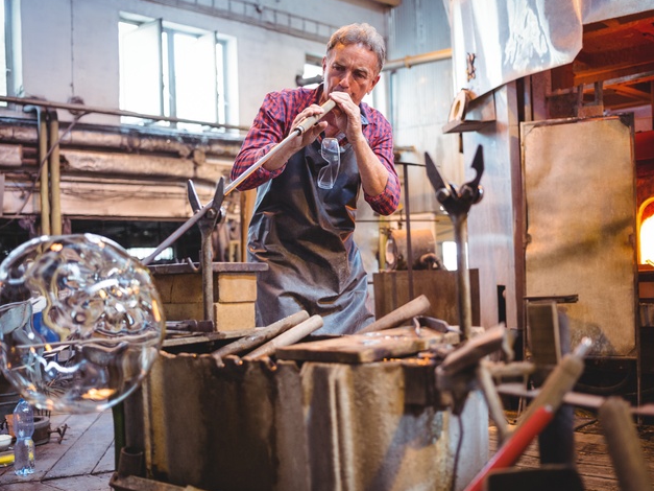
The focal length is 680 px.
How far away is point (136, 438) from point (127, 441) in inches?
3.2

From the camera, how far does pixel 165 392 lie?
237 cm

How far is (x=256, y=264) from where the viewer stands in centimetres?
344

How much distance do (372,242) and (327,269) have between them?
11233mm

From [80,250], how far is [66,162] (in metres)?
9.26

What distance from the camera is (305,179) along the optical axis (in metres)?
3.51

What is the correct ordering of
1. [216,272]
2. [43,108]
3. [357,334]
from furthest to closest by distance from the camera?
[43,108]
[216,272]
[357,334]

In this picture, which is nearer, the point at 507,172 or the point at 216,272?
the point at 216,272

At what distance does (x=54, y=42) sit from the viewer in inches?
422

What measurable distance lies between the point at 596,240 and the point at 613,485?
270 cm

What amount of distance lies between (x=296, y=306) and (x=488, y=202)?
393 centimetres

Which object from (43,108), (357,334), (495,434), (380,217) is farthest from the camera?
(380,217)

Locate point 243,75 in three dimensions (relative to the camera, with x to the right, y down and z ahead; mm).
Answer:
(-1605, -3262, 13040)

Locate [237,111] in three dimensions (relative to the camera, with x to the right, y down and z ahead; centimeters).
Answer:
(-171, -255, 1291)

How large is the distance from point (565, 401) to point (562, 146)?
4.84 meters

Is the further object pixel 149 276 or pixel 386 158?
pixel 386 158

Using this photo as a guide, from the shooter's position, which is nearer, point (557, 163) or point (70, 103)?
point (557, 163)

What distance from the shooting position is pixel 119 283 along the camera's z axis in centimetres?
213

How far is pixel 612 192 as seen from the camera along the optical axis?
18.8 feet

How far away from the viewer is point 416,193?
15.2 meters

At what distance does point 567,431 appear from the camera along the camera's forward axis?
1641 millimetres

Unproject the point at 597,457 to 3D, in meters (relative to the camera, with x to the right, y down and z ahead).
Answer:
(1.72, 1.35, 4.29)

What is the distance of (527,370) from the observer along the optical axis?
5.05 feet
